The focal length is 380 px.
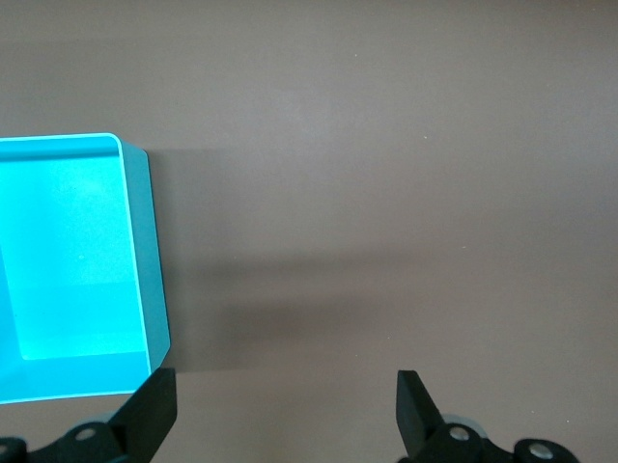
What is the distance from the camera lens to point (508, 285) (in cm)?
56.9

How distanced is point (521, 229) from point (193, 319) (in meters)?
0.507

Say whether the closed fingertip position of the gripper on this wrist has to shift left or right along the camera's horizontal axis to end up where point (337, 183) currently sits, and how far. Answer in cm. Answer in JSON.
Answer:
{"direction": "right", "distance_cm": 4.6}

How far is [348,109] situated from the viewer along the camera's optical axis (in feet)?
1.691

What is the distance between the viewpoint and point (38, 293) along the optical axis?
0.527m

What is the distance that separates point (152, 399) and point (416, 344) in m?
0.512

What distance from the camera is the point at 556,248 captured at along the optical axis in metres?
0.563

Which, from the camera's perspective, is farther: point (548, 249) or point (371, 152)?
point (548, 249)

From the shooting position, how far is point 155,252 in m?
0.520

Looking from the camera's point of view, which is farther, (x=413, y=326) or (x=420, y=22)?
(x=413, y=326)

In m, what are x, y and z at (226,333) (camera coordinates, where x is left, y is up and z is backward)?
(0.128, -0.146, -0.560)

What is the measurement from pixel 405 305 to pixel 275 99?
1.156 ft

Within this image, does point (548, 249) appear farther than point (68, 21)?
Yes

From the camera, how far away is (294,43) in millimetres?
498

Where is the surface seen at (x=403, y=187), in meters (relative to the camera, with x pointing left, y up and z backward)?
(-0.131, 0.069, -0.537)

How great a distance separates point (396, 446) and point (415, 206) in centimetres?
39.1

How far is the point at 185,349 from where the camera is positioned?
562 mm

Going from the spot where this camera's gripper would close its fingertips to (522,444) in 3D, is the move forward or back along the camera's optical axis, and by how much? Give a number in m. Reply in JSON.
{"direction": "back", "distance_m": 0.065}

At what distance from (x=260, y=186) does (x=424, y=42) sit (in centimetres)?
29.8

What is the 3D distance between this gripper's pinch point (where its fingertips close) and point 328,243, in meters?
0.386

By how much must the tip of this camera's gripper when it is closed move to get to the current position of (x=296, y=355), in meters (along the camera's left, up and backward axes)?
(0.013, -0.121, -0.407)

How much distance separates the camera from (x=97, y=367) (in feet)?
1.678

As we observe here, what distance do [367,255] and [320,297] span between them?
9.4cm

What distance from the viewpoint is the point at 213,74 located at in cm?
49.9

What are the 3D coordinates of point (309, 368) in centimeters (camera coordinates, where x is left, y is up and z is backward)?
(0.4, -20.6, -57.6)
